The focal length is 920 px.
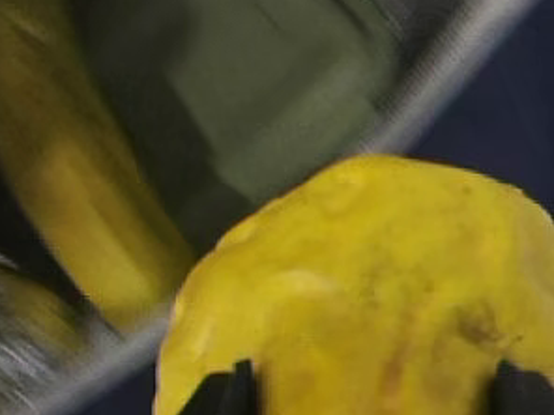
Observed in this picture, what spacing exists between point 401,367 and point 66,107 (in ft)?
0.752

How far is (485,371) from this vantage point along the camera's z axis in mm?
116

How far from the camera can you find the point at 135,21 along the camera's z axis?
1.126 ft

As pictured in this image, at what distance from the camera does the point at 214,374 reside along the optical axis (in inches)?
4.59

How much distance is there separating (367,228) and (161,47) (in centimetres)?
22.3

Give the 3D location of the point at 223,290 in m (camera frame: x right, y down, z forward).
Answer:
(-0.008, 0.012, 0.135)

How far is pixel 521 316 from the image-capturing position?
0.407ft

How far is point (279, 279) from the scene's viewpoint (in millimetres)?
128

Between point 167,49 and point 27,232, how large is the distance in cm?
8.2

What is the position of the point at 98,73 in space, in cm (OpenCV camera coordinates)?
(-6.3, -4.8, 34.0)

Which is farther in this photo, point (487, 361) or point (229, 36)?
point (229, 36)

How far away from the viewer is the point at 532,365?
12.2cm

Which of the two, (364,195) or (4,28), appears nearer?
(364,195)

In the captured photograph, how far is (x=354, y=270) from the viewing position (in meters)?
0.125

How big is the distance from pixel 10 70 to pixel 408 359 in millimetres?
239

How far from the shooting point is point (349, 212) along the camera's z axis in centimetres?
13.7

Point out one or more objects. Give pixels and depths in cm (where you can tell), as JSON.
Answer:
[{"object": "pale green lunch box lid", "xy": [233, 49]}, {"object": "banana", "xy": [58, 159], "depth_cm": 31.1}]

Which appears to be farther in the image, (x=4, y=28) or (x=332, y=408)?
(x=4, y=28)
